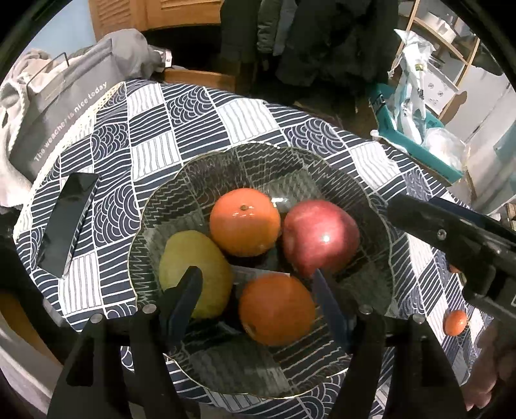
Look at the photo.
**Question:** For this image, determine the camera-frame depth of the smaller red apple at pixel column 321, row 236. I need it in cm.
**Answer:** 14.6 cm

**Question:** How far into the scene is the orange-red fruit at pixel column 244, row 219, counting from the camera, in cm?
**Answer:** 16.7 cm

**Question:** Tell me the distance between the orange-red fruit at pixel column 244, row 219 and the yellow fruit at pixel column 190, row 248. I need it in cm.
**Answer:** 5.1 cm

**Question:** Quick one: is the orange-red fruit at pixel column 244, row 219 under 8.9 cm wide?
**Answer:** yes

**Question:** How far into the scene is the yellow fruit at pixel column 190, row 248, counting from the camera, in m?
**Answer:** 0.153 m

